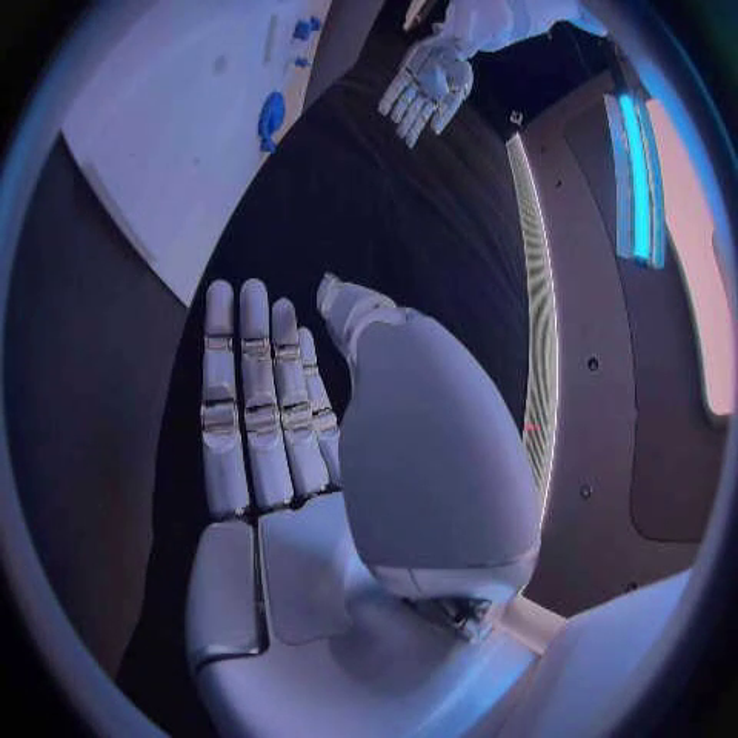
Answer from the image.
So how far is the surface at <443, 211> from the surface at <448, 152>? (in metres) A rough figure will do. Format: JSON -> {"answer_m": 0.5}
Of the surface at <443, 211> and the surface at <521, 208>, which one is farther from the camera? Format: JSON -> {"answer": "surface at <521, 208>"}
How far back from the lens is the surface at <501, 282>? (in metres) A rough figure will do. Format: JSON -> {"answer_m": 1.2}
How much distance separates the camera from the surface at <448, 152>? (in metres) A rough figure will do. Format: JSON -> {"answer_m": 1.0}
